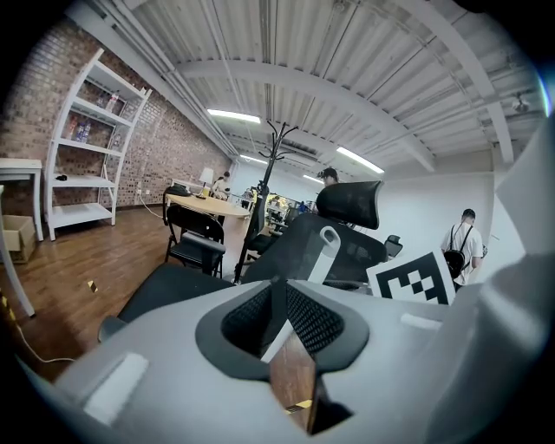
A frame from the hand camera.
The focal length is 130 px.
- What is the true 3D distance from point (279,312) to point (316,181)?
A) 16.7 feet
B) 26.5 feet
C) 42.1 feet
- A) 16.7 feet
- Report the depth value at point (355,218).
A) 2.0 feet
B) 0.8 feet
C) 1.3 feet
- C) 1.3 feet
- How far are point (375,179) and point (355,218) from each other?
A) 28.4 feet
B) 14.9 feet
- B) 14.9 feet
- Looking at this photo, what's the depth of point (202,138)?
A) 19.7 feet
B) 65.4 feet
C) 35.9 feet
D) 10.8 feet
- D) 10.8 feet
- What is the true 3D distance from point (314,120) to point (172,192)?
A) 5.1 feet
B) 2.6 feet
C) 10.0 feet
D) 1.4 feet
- C) 10.0 feet
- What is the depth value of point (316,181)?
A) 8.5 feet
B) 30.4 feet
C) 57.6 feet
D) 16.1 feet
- D) 16.1 feet
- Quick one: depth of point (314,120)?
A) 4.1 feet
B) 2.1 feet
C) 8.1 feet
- C) 8.1 feet
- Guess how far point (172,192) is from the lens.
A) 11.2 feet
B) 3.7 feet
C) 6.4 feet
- B) 3.7 feet
